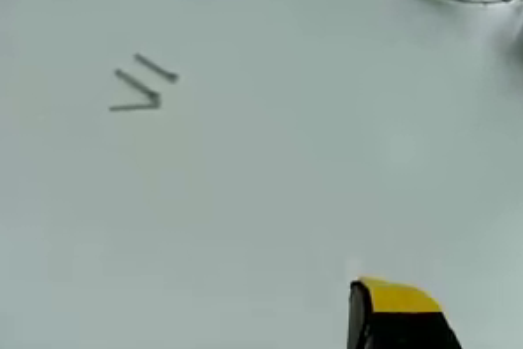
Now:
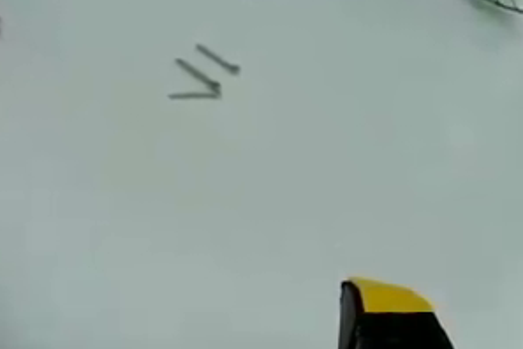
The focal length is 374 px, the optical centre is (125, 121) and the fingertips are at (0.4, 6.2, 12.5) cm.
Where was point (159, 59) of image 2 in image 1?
[100, 70]
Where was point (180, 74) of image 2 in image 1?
[119, 85]
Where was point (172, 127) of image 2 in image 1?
[117, 139]
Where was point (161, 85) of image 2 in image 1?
[102, 97]
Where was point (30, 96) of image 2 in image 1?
out of view
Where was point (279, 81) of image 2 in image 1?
[222, 86]
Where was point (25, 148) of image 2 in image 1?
out of view
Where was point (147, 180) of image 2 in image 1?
[93, 193]
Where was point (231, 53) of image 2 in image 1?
[170, 61]
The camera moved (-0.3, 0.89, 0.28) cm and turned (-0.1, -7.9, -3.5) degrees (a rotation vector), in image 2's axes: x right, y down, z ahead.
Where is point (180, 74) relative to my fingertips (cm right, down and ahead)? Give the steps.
In image 1: (119, 85)
Lens distortion: small
With the camera's turn undone = (119, 85) rotated by (0.1, 7.9, 3.5) degrees = (173, 85)
Shift in y = 85 - 74 = 11 px
Pixels from centre = 85 - 121 = -36 px
Depth = (focal length × move down - pixels from centre × move ahead) / shift = (374 × 0.89 - (-36) × 0.28) / 11 = (332.86 - (-10.08)) / 11 = 342.94 / 11 = 31.2 cm
Right of the camera = (x - centre x) × depth / focal length = (180 - 125) × 31.2 / 374 = 4.6 cm
Down from the camera = (y - centre y) × depth / focal length = (74 - 121) × 31.2 / 374 = -3.9 cm
Offset = (right, down, depth) - fingertips = (4.6, -3.9, 31.2) - (0.4, 6.2, 12.5) = (4.2, -10.1, 18.7) cm
Would the fingertips close on that exact spot? no
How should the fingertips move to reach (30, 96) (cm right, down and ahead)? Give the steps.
In image 1: out of view, so can't triangulate
Depth ≈ 31.7 cm
Right of the camera ≈ -8.2 cm
Down from the camera ≈ -2.2 cm
Offset = (right, down, depth) - fingertips = (-8.2, -2.2, 31.7) - (0.4, 6.2, 12.5) = (-8.6, -8.4, 19.2) cm
Would the fingertips close on that exact spot? no
